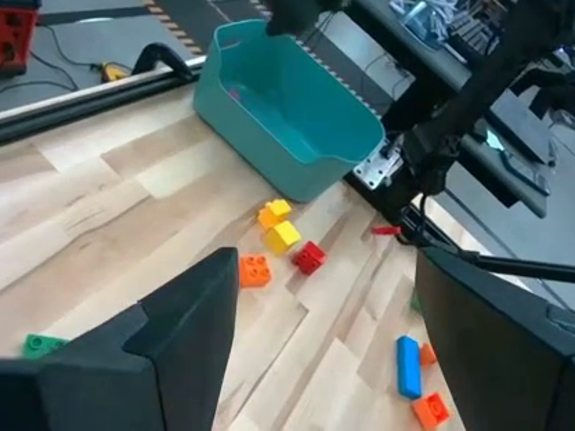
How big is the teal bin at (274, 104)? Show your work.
Real size ~ 25.0 cm
Opposite edges: (212, 45), (347, 171)
Apparent size = sqrt((347 - 212)**2 + (171 - 45)**2) = 185 px
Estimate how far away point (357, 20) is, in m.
1.085
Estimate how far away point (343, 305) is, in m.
0.587
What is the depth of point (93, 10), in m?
2.130
